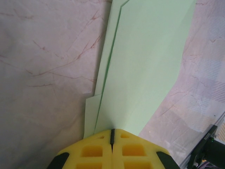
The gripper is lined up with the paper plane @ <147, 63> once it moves 25 mm right and 43 mm up.
